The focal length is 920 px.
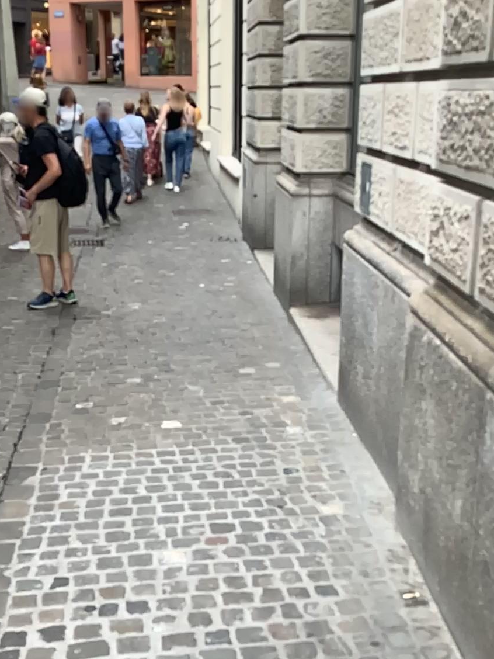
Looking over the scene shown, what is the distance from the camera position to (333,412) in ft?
15.3

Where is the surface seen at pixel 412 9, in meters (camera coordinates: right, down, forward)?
(0.61, -1.18, 3.42)

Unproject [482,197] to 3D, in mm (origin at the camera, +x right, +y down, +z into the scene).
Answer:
(642, -358, 2517)

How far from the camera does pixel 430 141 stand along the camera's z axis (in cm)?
314

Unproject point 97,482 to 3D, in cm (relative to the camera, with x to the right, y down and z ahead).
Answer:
(-62, 64, 381)

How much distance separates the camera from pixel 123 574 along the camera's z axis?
303cm

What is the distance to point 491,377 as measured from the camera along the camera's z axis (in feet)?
7.84

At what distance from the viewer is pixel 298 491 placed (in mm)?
3699

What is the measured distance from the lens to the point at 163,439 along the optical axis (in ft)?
14.1

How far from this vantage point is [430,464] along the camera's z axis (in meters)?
2.97

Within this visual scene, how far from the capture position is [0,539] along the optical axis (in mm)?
3291

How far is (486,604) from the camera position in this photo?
2.30 metres
